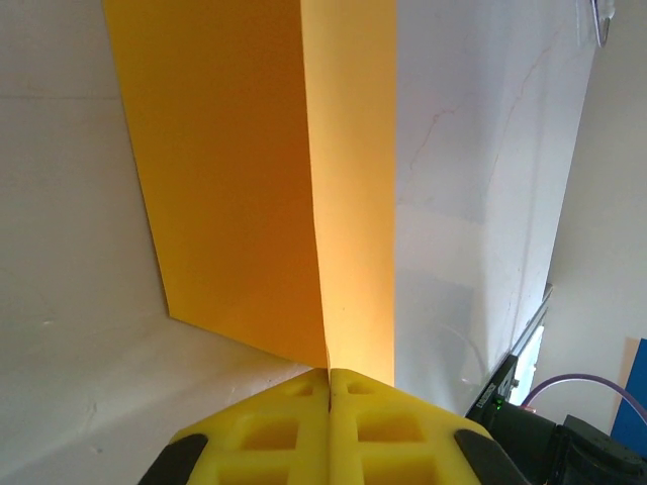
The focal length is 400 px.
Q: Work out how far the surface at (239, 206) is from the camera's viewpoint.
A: Roughly 3.2 inches.
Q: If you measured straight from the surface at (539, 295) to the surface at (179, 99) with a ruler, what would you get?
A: Looks like 22.5 inches.
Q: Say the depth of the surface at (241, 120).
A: Maybe 3.0 inches.
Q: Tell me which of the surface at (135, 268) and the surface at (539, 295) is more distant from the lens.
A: The surface at (539, 295) is more distant.
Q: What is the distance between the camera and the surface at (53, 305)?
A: Around 3.1 inches.
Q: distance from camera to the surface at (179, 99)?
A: Roughly 3.0 inches.
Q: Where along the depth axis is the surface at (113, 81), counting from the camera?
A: Around 3.1 inches.
